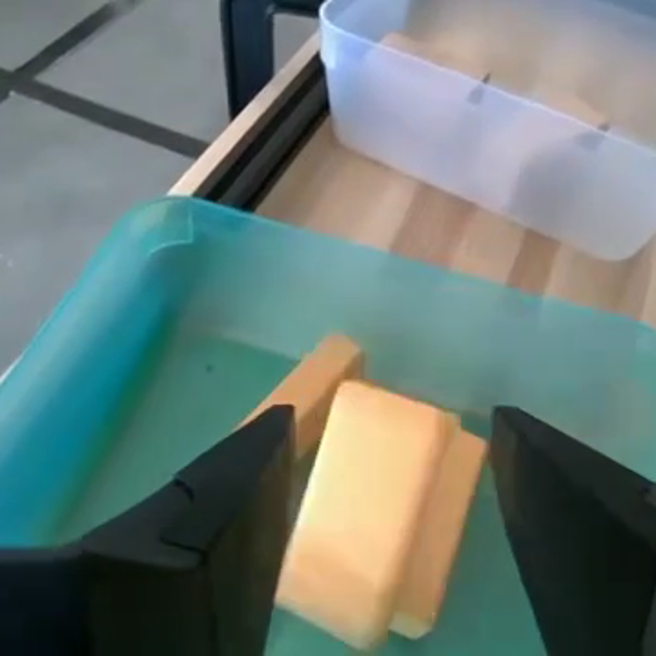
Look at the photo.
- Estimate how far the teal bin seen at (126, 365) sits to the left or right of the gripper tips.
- 9.0 centimetres left
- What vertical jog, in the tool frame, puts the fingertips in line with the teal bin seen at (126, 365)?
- 2.7 centimetres down
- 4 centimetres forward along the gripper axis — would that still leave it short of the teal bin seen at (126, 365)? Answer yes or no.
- Yes
